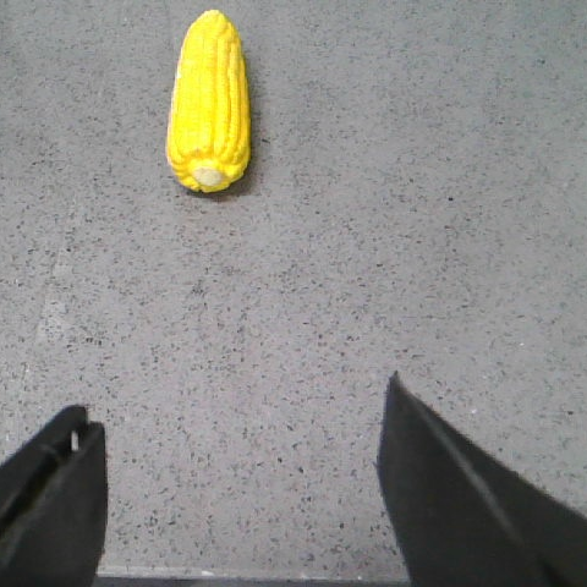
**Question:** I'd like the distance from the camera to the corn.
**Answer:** approx. 0.351 m

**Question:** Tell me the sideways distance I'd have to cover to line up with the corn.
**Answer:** 0.016 m left

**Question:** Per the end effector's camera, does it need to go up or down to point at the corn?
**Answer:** up

